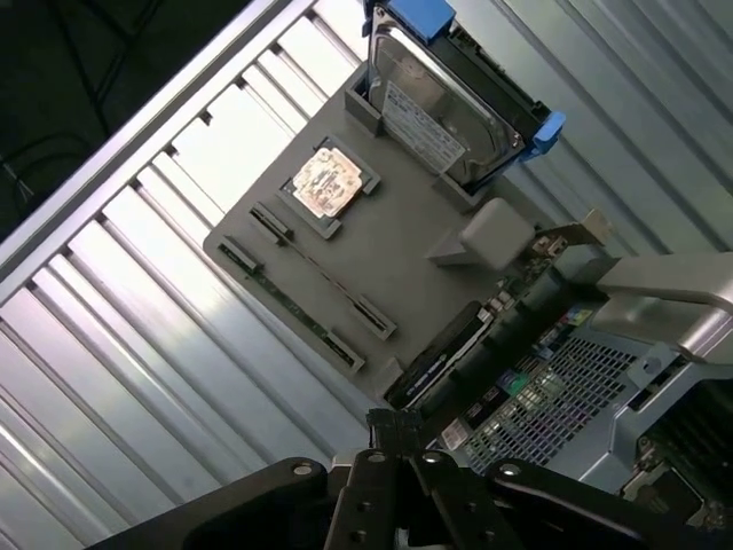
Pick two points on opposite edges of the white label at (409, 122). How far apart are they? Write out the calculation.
Physical span ≈ 6.1 cm
Edge pixels: (385, 100), (453, 163)
Apparent span = √((453 - 385)² + (163 - 100)²) = 93 px
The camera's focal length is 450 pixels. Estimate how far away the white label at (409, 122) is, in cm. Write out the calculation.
Depth = focal length · physical span / apparent span = 450 · 6.1 / 93 = 29.5 cm
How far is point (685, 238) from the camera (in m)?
0.377
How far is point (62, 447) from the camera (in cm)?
37.1
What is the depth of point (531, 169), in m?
0.374
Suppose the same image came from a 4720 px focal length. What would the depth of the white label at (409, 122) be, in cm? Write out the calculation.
Depth = focal length · physical span / apparent span = 4720 · 6.1 / 93 = 309.6 cm
